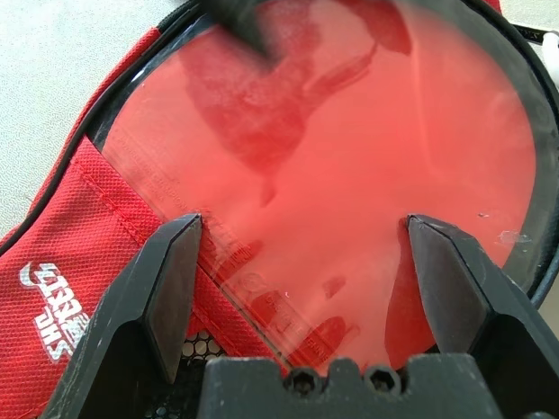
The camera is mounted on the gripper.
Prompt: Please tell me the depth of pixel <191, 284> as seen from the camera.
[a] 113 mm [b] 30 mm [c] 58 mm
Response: [a] 113 mm

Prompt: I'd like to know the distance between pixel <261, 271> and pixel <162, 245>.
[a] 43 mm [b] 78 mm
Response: [a] 43 mm

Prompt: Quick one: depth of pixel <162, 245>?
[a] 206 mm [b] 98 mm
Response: [b] 98 mm

